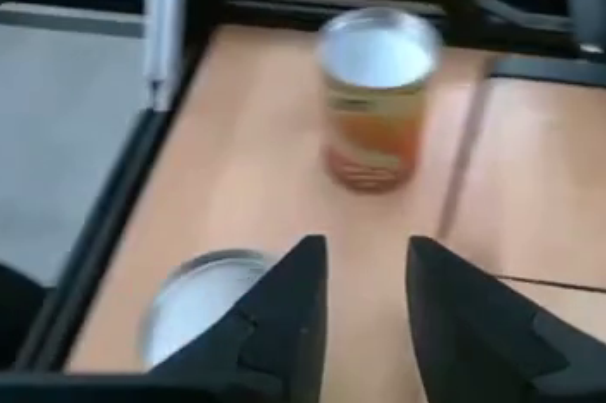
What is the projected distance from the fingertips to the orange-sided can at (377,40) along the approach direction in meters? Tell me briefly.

Approx. 0.227 m.

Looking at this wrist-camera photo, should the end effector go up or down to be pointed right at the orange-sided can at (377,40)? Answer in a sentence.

It's up.

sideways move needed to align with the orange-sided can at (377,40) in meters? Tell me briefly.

Maybe 0.020 m to the right.

